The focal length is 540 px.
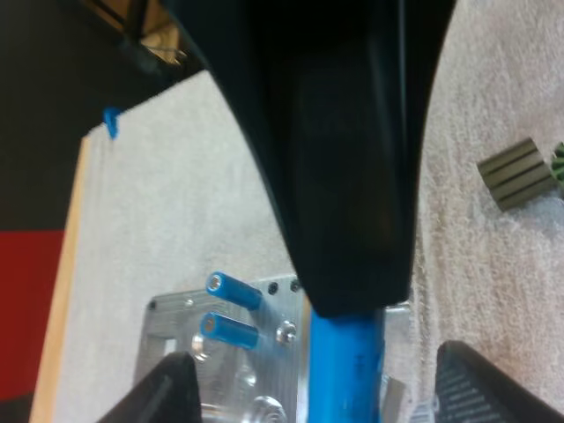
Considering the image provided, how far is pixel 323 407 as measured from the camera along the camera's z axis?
0.428 feet

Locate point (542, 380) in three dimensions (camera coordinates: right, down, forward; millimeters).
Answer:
(159, 102, 346)

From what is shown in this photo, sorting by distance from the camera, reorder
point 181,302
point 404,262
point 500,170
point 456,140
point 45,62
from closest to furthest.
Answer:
point 404,262, point 500,170, point 456,140, point 181,302, point 45,62

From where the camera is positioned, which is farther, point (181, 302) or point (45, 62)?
point (45, 62)

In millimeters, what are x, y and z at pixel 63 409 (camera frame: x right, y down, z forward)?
(-261, 215, 616)

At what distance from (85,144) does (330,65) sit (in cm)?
79.4

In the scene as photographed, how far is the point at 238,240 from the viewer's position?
0.549 m

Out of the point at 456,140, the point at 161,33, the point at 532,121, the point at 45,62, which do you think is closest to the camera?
the point at 532,121

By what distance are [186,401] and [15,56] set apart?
108.9cm

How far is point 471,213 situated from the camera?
0.414 m

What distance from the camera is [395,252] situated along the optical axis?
104 millimetres

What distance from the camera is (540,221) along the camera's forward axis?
38.1 cm

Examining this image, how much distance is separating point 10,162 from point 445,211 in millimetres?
887

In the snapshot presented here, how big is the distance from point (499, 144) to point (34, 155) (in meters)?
0.923

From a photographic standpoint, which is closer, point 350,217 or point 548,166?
point 350,217

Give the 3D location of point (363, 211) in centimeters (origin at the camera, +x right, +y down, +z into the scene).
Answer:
(1.3, -0.2, 9.9)

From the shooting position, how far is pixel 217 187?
597mm

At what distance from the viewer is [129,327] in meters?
0.600

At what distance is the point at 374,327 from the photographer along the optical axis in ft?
0.404

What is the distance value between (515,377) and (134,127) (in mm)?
581

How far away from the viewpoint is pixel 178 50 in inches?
78.75

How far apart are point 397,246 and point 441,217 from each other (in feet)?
1.107
